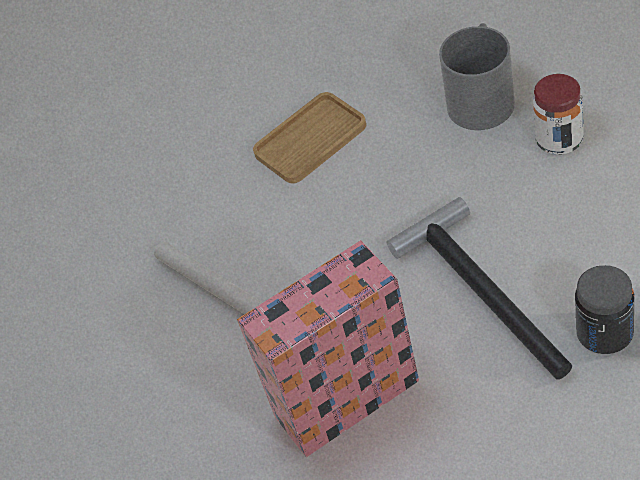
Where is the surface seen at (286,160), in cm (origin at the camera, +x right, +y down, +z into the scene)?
(-4.5, -10.8, 182.3)

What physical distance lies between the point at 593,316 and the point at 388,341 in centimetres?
23.1

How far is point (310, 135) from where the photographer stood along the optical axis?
1844 mm

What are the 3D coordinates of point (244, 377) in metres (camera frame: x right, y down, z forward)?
(-0.091, 0.166, 1.621)

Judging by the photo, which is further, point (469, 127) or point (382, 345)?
point (469, 127)

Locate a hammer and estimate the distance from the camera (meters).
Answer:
(478, 280), 1.619 meters

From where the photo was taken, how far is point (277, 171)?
180.5 cm

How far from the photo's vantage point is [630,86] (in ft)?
5.913

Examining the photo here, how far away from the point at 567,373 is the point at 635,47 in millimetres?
536

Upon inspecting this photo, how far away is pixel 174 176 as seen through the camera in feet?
6.053

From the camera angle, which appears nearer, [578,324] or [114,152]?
[578,324]

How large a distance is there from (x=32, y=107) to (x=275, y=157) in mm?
401

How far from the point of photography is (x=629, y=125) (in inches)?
69.32

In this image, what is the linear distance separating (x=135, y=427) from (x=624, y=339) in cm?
58.2

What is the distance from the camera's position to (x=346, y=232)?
173.2cm

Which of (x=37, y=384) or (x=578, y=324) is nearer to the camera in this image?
(x=578, y=324)

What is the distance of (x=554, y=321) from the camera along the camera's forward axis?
1594 mm

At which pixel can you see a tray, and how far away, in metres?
[309, 137], 1.842 metres

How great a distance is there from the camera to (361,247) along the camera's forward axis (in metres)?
1.451
